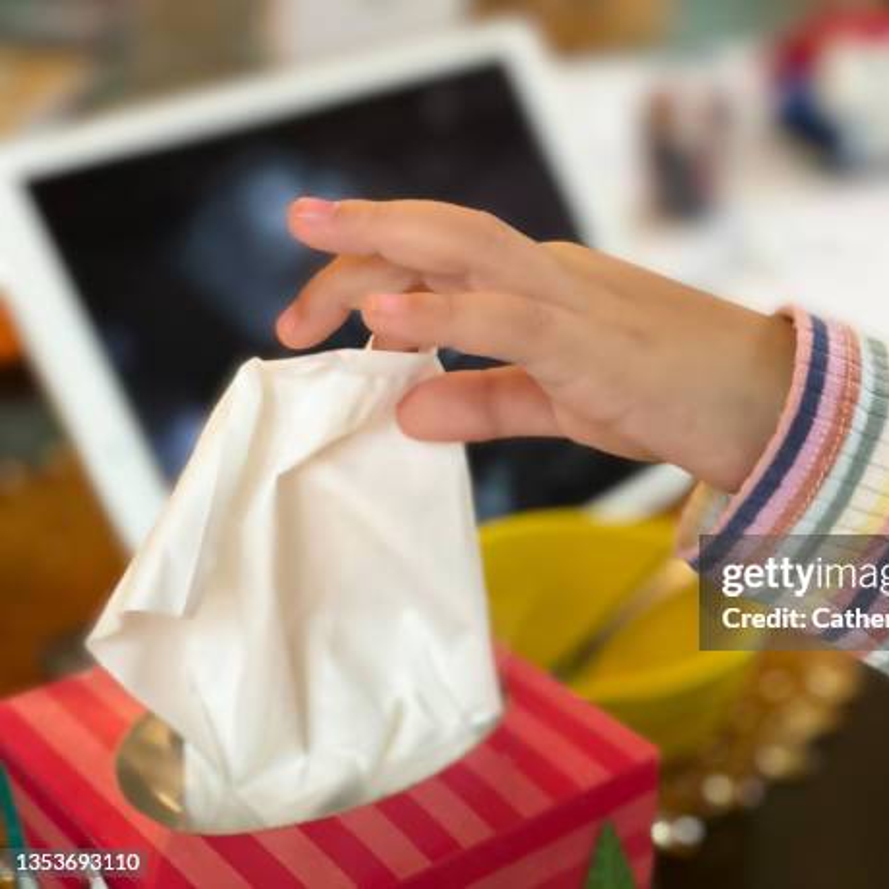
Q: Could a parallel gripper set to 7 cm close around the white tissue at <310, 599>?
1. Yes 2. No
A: 2
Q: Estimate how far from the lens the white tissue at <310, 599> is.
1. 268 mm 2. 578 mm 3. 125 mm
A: 2
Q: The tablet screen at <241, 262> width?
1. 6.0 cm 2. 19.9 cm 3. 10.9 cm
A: 2
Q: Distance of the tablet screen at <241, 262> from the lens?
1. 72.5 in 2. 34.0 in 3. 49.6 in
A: 2
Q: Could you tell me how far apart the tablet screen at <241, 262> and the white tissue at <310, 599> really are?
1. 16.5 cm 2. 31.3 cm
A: 2
